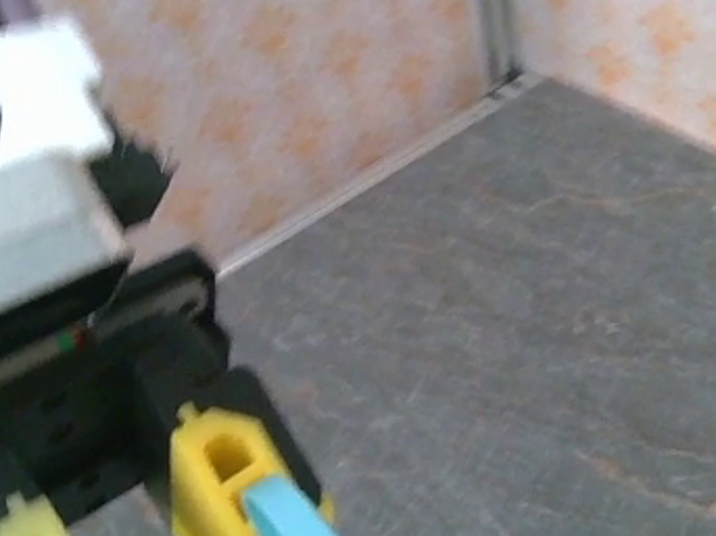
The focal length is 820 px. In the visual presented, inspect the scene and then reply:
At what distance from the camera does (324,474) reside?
60.0cm

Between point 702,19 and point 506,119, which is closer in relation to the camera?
point 702,19

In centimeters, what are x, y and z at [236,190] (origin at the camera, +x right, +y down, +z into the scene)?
(-12.5, -8.0, 85.3)

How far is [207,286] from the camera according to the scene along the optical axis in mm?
219

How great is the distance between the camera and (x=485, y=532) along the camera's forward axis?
539mm

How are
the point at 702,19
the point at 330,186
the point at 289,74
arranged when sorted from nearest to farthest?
the point at 702,19
the point at 289,74
the point at 330,186

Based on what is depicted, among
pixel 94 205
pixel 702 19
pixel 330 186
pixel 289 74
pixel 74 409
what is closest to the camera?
pixel 94 205

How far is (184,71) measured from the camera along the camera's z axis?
2.480 feet

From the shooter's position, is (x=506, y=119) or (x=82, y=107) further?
(x=506, y=119)

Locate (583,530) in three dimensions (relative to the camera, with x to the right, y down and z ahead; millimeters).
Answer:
(147, 171, 524)

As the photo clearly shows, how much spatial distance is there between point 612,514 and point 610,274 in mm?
219

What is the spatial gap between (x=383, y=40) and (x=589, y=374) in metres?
0.433

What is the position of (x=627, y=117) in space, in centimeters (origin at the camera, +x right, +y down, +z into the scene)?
(27.1, -15.1, 81.7)

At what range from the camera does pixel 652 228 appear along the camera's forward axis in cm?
70.1

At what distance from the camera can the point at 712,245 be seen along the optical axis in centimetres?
67.1

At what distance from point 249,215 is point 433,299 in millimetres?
265

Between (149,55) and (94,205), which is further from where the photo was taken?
(149,55)

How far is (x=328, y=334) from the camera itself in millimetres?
698

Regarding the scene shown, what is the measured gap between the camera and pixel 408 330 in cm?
68.1

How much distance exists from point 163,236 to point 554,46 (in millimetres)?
462

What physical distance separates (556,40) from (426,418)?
472 millimetres

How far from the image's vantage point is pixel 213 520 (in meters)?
0.186

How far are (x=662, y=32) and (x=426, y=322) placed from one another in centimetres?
34.8
